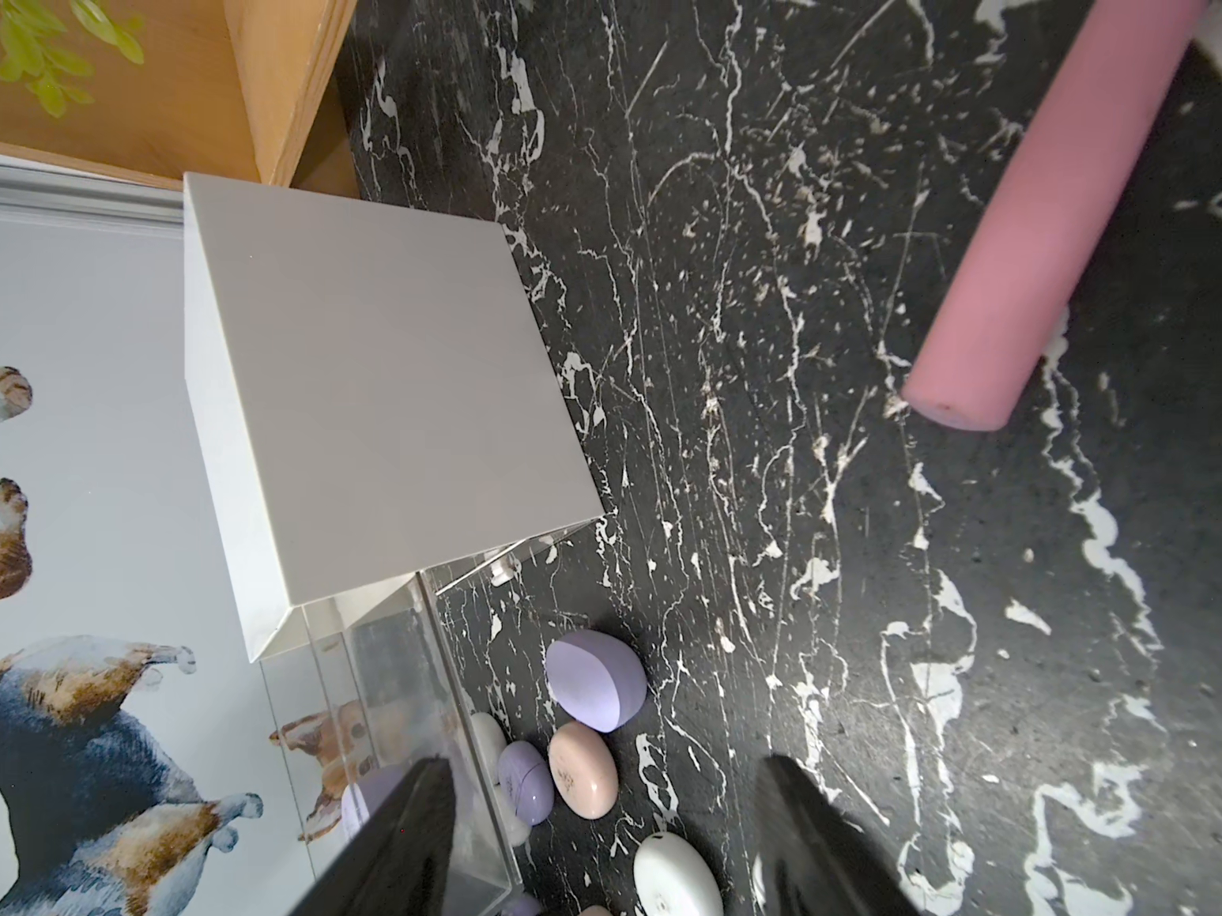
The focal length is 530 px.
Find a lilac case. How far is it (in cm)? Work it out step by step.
Position in the image: (593, 669)
Edges: (557, 640), (635, 714)
Size in the image = sqrt((635 - 557)^2 + (714 - 640)^2) = 108 px
True size ≈ 5.4 cm
Depth = focal length * true size / size in the image = 530 * 5.4 / 108 = 26.5 cm
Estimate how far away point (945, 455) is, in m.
0.158
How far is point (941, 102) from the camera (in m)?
0.145
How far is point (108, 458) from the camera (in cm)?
61.0
